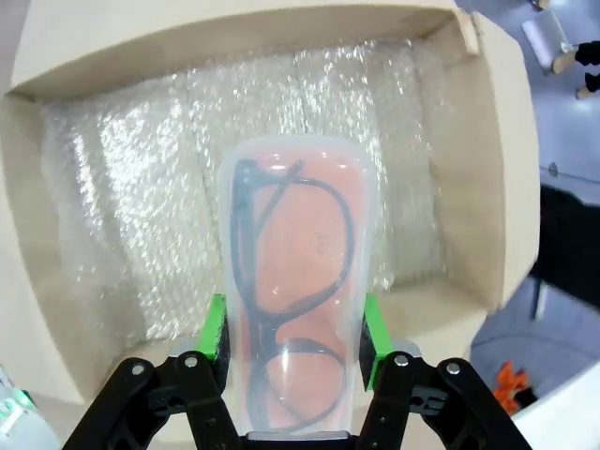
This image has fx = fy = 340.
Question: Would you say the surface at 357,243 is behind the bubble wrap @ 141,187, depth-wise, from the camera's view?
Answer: no

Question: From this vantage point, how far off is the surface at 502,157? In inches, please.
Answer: about 8.7 inches

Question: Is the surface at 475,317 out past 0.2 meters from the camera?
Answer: yes

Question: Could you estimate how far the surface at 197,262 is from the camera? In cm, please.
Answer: about 30.1 centimeters

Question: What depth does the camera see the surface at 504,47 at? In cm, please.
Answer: about 21.6 centimeters

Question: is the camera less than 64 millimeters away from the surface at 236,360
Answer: no

